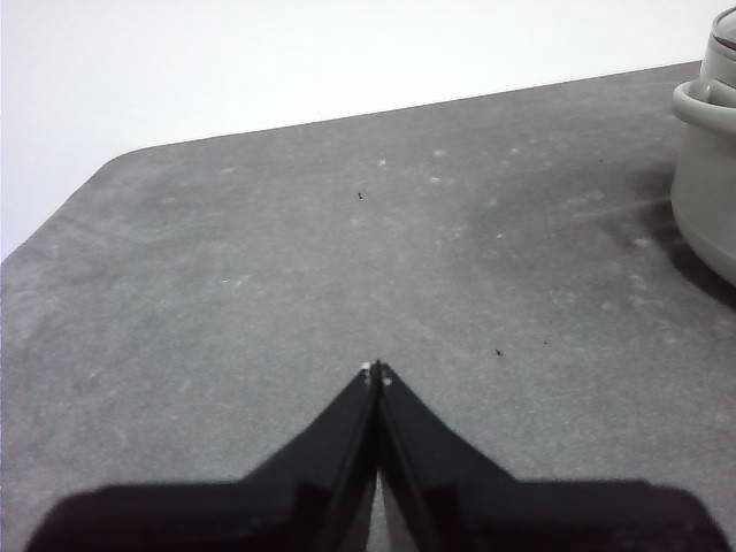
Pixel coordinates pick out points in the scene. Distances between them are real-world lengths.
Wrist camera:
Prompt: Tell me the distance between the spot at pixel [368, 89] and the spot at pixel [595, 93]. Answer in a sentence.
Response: I'd say 0.306 m.

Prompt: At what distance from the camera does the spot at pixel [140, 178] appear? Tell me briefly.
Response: Somewhere near 0.656 m.

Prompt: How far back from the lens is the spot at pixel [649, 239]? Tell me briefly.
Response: About 0.386 m.

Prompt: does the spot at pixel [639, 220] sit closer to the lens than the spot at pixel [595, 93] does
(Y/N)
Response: Y

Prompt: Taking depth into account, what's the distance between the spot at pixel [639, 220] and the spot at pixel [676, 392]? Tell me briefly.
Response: Approximately 0.185 m.

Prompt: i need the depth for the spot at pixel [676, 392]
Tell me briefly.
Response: About 0.266 m.

